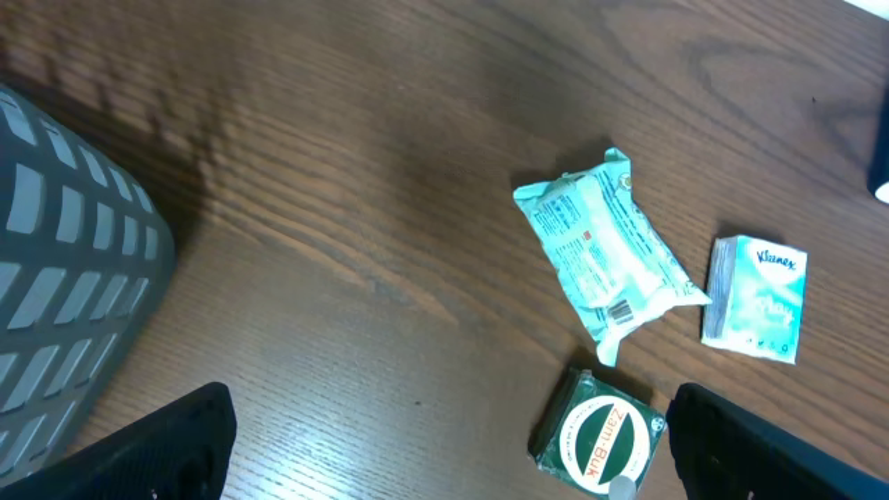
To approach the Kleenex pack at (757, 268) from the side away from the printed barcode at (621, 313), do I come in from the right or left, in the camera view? Right.
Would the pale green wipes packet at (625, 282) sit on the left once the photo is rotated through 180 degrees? Yes.
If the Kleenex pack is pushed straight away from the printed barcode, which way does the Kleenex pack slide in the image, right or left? Right.
